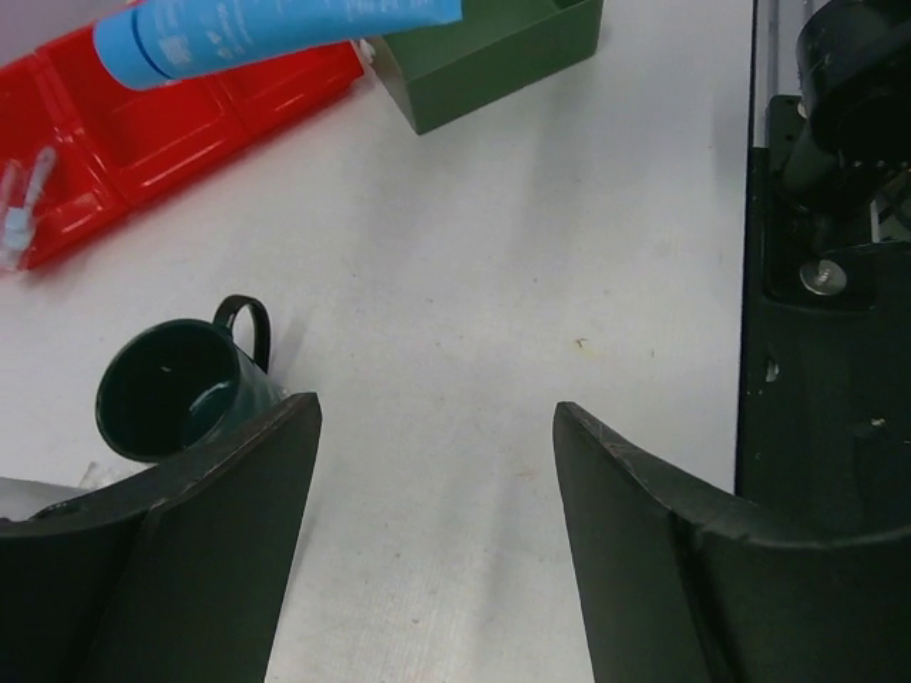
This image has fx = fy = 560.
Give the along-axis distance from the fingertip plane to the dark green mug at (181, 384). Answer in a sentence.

In the gripper's forward direction, the gap from the tips to the dark green mug at (181, 384) measures 13.4 cm.

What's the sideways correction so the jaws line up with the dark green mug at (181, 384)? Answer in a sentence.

Compared with the fingertips, the dark green mug at (181, 384) sits off to the side by 18.0 cm to the left.

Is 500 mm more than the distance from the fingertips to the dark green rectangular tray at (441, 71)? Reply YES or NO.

YES.

